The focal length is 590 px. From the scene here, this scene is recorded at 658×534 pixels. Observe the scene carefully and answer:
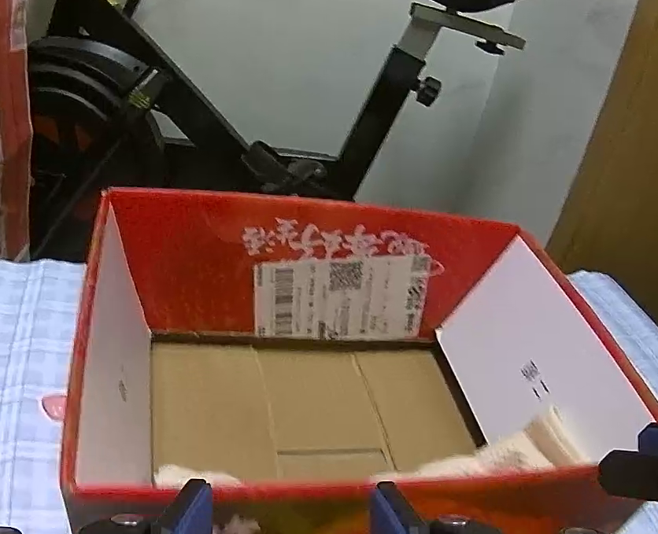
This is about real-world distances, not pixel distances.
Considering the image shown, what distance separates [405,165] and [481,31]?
18.71 inches

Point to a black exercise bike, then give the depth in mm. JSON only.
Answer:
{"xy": [182, 101], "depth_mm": 1019}

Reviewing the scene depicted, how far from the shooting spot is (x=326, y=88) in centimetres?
128.6

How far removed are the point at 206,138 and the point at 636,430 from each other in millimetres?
917

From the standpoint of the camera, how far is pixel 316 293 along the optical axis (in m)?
0.428

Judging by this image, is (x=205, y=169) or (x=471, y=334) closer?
(x=471, y=334)

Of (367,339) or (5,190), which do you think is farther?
(5,190)

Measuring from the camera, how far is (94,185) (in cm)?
106.8

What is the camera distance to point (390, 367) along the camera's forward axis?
457 millimetres

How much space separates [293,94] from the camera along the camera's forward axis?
4.228 feet

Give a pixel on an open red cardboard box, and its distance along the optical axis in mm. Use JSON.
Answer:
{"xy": [183, 262], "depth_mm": 392}

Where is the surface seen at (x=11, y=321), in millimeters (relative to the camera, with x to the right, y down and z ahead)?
(-253, 37, 420)

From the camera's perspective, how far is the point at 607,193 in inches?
29.45

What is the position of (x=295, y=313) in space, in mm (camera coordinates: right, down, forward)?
(-25, 34, 433)

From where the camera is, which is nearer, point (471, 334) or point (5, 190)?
point (471, 334)

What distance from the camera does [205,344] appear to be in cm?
43.1

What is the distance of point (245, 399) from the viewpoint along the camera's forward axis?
0.398 m

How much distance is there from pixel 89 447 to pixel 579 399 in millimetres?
285

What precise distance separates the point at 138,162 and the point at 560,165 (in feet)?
2.479
